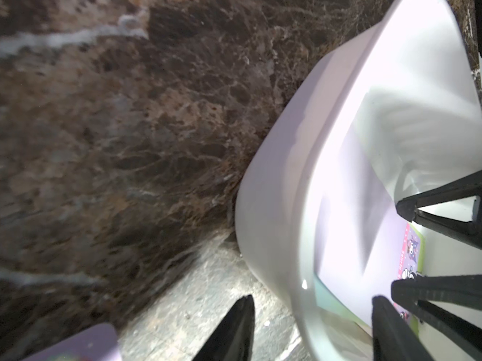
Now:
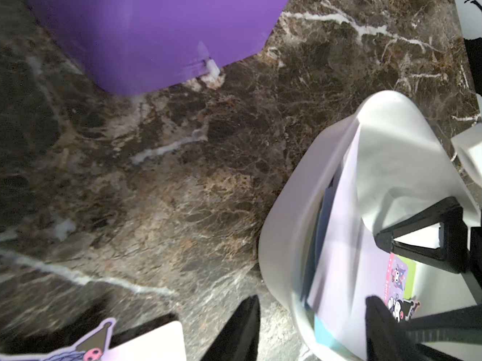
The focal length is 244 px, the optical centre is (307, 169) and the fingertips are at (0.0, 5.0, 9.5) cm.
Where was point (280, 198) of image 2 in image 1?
[268, 141]
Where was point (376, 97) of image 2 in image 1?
out of view
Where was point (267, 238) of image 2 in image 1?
[249, 199]
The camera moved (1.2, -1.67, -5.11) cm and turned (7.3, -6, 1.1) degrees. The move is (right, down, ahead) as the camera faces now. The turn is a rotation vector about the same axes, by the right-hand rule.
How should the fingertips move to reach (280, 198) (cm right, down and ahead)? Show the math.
In image 1: (268, 141)
Lens distortion: small, but non-square pixels can throw off triangulation
Depth by eye: about 16.9 cm
Right of the camera = (x - centre x) * depth / focal length = (280 - 307) * 16.9 / 244 = -1.9 cm
Down from the camera = (y - centre y) * depth / focal length = (198 - 169) * 16.9 / 244 = 2.0 cm
From the fingertips = (right, down, depth) - fingertips = (-1.9, 2.0, 16.9) - (0.0, 5.0, 9.5) = (-1.9, -3.0, 7.4) cm
Between the fingers? no
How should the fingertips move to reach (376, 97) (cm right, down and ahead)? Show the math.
In image 1: out of view, so can't triangulate
Depth by eye: about 15.7 cm
Right of the camera: about 4.4 cm
Down from the camera: about -4.3 cm
From the fingertips = (right, down, depth) - fingertips = (4.4, -4.3, 15.7) - (0.0, 5.0, 9.5) = (4.4, -9.3, 6.2) cm
Between the fingers? no
